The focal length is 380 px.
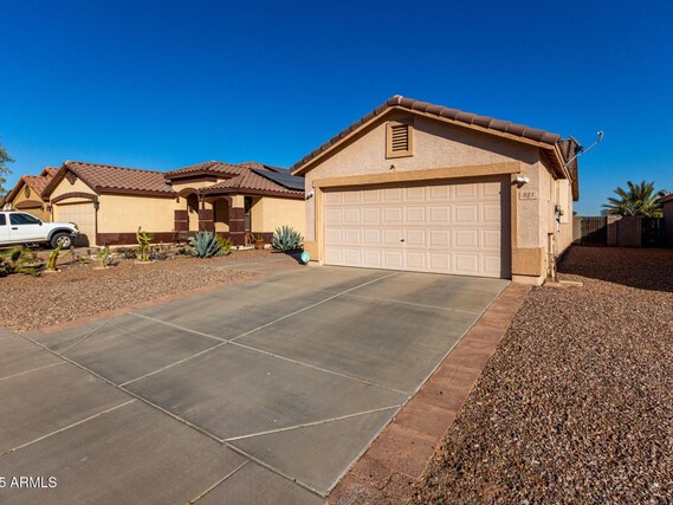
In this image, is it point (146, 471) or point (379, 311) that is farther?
point (379, 311)

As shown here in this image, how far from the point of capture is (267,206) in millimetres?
19092

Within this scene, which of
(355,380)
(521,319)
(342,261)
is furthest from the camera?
(342,261)

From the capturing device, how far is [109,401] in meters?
3.68

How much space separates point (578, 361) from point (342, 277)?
20.2ft

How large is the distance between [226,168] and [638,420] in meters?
20.6

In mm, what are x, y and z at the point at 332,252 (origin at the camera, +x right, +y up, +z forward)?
(-93, 1, 11787)

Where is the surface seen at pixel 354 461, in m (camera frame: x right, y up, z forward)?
(0.13, -1.48, 2.66)

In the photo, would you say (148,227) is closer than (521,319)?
No

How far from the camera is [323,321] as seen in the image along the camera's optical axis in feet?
19.5

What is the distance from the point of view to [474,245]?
921 cm

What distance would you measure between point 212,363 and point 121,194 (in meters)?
18.2

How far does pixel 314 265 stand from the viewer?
39.0ft

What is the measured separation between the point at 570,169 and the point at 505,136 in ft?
39.1

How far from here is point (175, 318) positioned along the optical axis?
6.38 meters

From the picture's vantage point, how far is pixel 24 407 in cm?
360

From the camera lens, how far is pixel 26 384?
4098 mm

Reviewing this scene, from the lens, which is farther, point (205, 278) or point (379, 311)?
point (205, 278)

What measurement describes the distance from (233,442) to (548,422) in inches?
98.6

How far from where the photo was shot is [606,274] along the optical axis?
32.9ft

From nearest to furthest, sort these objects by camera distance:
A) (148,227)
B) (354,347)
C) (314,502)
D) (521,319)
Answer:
(314,502), (354,347), (521,319), (148,227)

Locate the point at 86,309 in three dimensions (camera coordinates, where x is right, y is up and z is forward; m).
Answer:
(-4.53, -1.03, 7.07)

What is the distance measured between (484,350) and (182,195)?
63.9 feet
